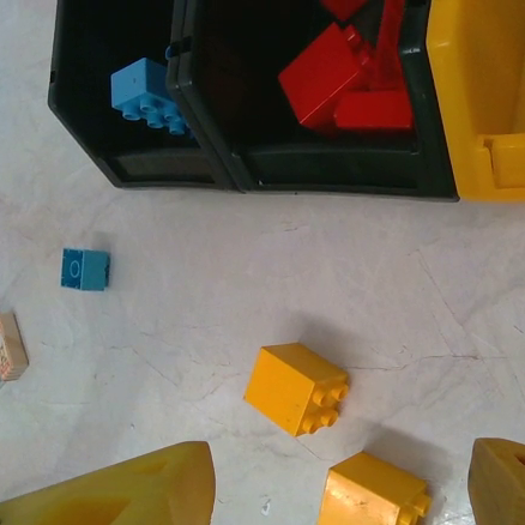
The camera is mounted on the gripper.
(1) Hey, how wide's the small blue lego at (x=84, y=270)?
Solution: 3.7cm
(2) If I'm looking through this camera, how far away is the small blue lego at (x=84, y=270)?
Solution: 35.8cm
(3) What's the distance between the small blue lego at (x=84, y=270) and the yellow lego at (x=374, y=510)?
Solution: 28.0cm
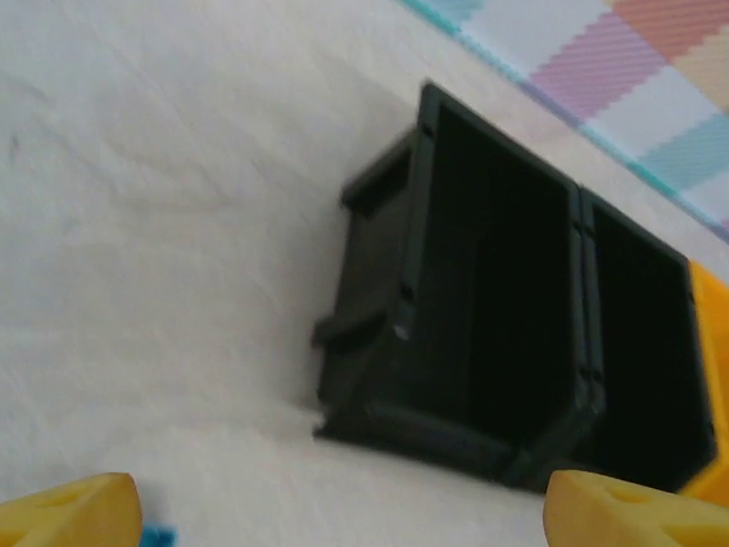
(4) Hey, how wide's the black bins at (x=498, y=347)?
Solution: 13.9cm
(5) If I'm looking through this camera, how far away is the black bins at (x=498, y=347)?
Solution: 30.0cm
